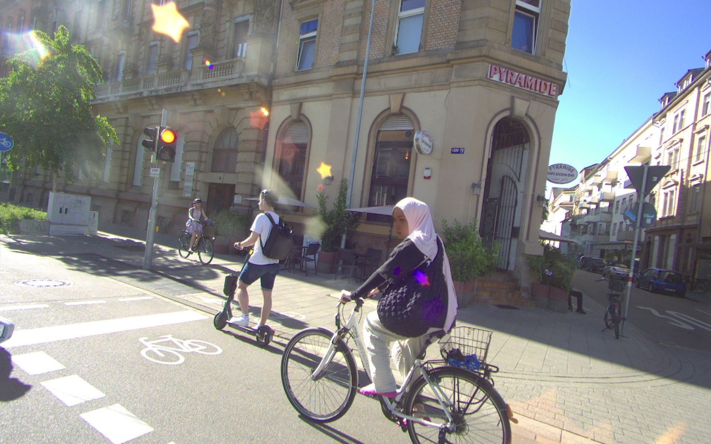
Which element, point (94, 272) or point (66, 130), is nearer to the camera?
point (94, 272)

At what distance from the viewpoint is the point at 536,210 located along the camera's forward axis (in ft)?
34.3

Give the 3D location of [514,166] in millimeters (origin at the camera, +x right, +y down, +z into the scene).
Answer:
(4717, -1880, 10923)

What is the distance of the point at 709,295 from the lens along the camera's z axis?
23.1 metres

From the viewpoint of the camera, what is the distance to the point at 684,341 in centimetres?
875

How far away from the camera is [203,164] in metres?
15.9

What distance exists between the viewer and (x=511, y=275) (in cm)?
1061

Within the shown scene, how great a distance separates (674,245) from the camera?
93.9ft

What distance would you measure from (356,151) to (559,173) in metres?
6.47

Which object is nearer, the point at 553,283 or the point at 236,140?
the point at 553,283

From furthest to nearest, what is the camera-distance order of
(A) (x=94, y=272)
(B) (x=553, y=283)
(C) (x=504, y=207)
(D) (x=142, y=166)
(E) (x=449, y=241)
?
(D) (x=142, y=166) > (C) (x=504, y=207) > (B) (x=553, y=283) > (A) (x=94, y=272) > (E) (x=449, y=241)

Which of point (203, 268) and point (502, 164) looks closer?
point (203, 268)

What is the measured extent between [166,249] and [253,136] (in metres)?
5.10

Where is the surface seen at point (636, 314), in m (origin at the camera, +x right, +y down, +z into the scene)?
(9.39, 2.68, 12.31)

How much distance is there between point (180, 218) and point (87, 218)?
339 cm

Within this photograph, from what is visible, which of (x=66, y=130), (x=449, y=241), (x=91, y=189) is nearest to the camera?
(x=449, y=241)

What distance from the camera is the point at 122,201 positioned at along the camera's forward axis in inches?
768

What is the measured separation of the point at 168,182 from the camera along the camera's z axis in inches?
699

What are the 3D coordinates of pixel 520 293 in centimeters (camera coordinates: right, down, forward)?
(451, 165, 1012)

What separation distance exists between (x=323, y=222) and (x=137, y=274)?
5494 mm

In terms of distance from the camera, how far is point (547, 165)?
10476 millimetres

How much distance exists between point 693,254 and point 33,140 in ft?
123

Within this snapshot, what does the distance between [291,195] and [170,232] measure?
706 centimetres
